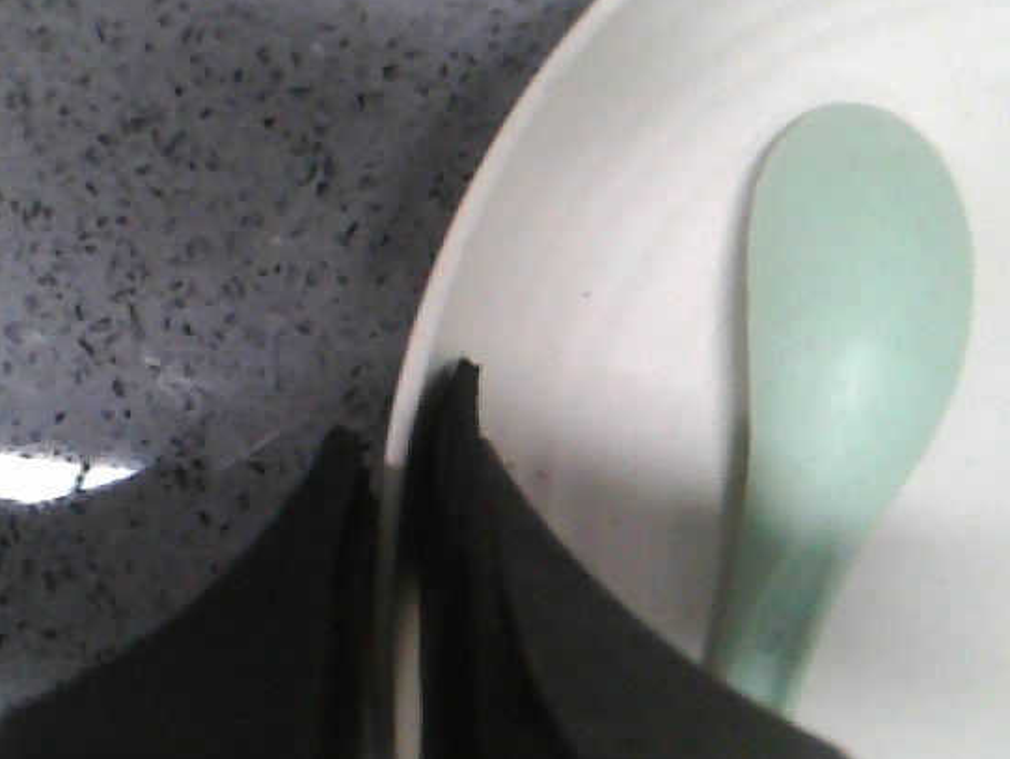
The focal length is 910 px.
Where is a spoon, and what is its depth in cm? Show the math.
Pixel: (858, 278)
Opposite edges: (828, 607), (874, 109)
Apparent size = sqrt((874 - 828)^2 + (607 - 109)^2) = 500 px
Physical size: about 8.0 cm
Distance = focal length * physical size / apparent size = 910 * 8.0 / 500 = 14.6 cm
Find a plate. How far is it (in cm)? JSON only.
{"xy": [586, 280], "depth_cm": 14.0}
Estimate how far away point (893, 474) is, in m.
0.14
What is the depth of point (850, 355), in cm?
14.1
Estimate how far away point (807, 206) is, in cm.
14.4
